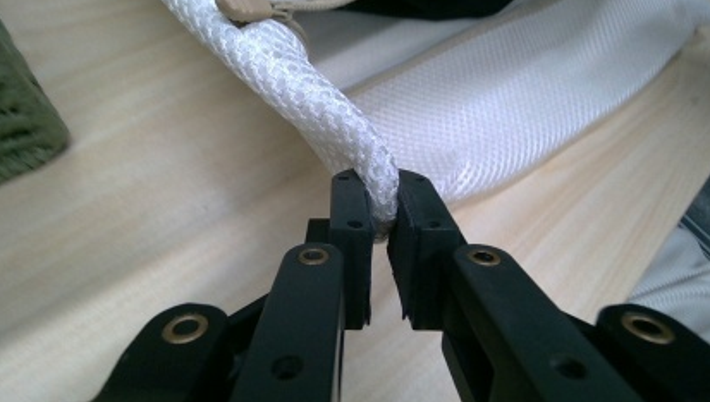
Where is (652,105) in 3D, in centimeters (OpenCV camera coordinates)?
(18.8, -6.0, 23.5)

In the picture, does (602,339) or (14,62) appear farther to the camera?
(14,62)

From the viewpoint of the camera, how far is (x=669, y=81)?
0.25 metres

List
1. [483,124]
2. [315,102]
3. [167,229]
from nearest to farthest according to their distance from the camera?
[315,102]
[167,229]
[483,124]

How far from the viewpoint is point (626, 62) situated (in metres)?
0.23

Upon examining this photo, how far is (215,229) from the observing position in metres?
0.14

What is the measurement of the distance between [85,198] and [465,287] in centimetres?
13.7

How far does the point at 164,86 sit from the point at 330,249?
13.2cm

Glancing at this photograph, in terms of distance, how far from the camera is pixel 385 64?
0.626ft

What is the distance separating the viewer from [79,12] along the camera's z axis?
0.555 ft

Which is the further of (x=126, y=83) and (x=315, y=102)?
(x=126, y=83)

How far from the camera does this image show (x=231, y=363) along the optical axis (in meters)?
0.06

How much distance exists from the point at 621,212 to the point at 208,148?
0.20 meters

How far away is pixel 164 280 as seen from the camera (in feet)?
0.42

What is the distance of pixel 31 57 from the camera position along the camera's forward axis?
154 mm

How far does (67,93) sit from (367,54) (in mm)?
134

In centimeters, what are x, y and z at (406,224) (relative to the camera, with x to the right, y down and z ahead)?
(1.2, 0.5, 8.8)

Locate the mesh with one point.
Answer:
(306, 90)
